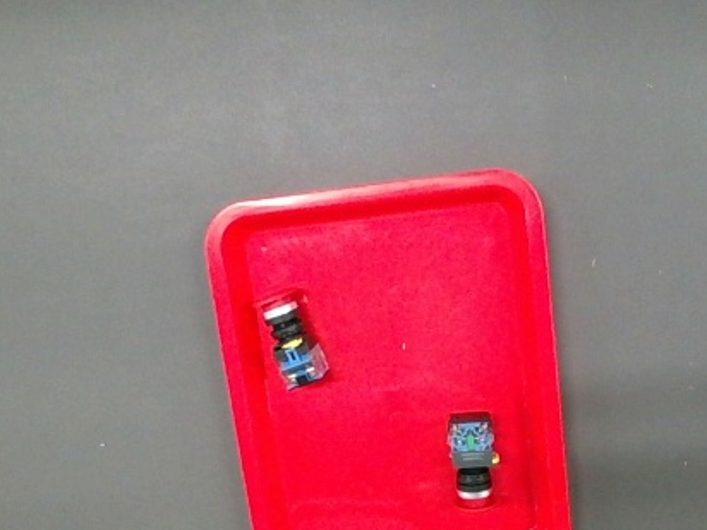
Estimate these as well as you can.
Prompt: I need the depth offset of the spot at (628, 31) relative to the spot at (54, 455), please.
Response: -9.2 centimeters.

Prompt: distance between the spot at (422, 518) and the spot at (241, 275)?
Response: 25.9 centimeters.

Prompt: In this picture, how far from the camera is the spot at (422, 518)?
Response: 55.7 centimeters.

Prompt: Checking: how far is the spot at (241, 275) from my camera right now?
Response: 55.7 centimeters.

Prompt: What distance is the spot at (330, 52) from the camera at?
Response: 54.7 centimeters.

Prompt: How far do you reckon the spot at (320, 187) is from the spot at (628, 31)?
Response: 27.0 centimeters.

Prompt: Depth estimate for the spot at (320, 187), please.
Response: 55.5 centimeters.

